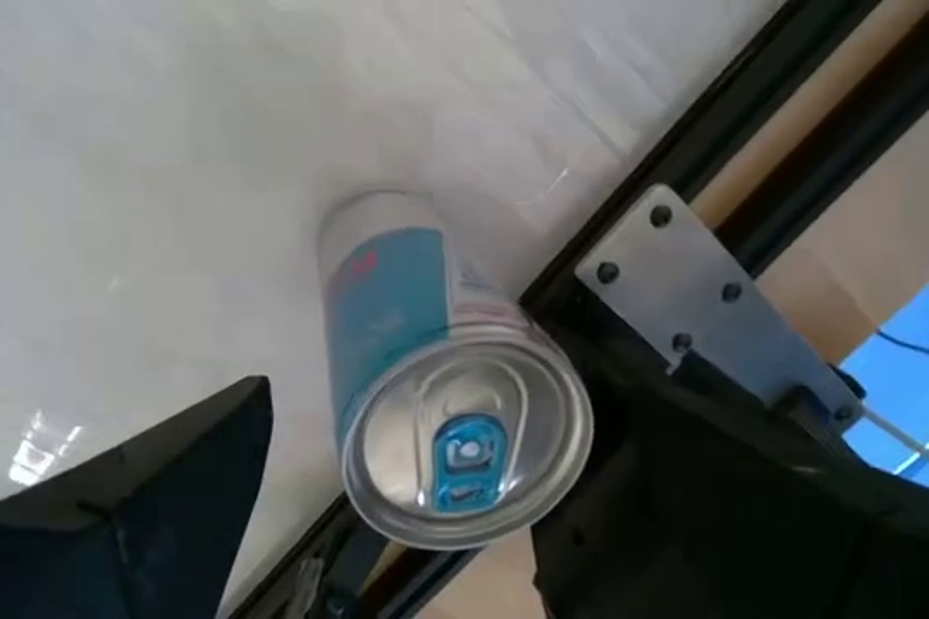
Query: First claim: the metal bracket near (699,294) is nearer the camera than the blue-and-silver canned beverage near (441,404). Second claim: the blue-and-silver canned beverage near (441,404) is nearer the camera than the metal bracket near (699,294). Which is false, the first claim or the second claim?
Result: the first claim
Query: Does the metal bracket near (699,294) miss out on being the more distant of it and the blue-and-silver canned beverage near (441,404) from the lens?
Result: no
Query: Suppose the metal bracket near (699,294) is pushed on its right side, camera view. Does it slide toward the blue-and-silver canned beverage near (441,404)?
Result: yes
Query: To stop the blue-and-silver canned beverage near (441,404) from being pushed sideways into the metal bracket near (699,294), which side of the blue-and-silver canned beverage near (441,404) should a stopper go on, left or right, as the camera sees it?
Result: right
